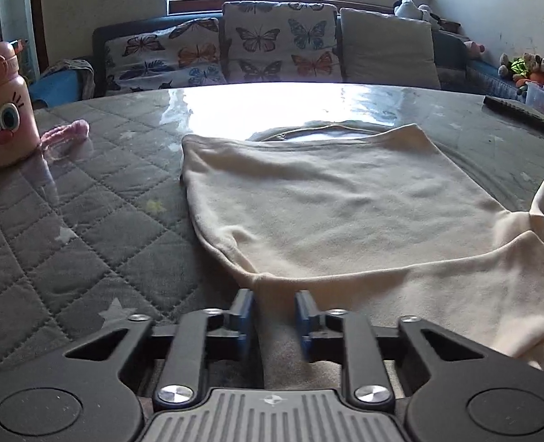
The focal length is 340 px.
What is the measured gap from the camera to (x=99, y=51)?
1450 millimetres

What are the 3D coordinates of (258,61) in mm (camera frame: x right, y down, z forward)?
(-69, -800, 1566)

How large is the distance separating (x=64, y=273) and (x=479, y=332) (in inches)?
10.57

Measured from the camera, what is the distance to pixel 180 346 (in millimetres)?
81

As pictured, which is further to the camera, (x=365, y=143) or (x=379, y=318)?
(x=365, y=143)

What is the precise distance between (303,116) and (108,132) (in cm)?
25.1

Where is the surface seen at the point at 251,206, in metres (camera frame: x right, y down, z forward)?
(-0.016, -0.011, 0.266)

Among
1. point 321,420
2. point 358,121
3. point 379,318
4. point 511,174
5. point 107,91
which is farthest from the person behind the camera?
point 107,91

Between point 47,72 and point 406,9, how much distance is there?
81.26 inches

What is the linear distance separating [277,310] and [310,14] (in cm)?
175.6

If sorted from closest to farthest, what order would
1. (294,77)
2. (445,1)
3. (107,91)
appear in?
(107,91)
(294,77)
(445,1)

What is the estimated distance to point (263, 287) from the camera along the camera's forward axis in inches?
6.59

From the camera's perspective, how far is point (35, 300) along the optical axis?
18.0cm

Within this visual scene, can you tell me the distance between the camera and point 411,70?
1669 millimetres

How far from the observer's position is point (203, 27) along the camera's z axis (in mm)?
1470

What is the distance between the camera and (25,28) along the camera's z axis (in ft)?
8.381

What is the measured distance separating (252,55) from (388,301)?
1635 millimetres

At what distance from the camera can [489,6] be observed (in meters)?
1.608

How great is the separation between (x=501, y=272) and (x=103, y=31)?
76.61 inches

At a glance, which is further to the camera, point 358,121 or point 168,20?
point 168,20

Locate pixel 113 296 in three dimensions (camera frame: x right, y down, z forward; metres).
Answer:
(-0.098, 0.047, 0.191)

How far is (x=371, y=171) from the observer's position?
12.50 inches

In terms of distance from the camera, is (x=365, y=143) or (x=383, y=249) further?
(x=365, y=143)
